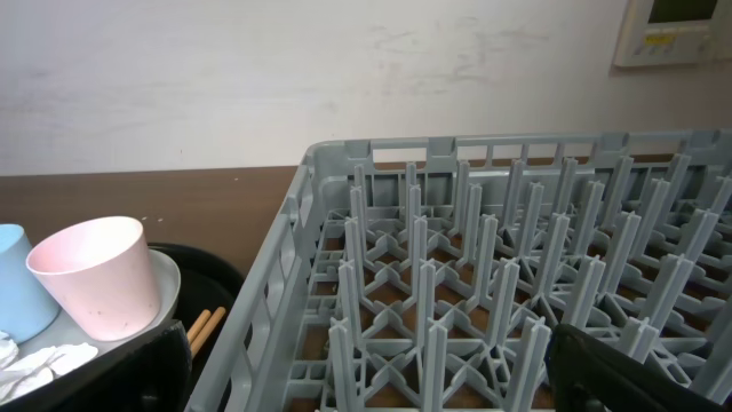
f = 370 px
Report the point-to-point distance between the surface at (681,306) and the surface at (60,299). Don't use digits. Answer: Nineteen inches
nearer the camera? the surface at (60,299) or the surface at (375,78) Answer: The surface at (60,299)
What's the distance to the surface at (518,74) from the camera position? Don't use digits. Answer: Twenty-two inches
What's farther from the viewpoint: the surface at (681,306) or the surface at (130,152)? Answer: The surface at (130,152)
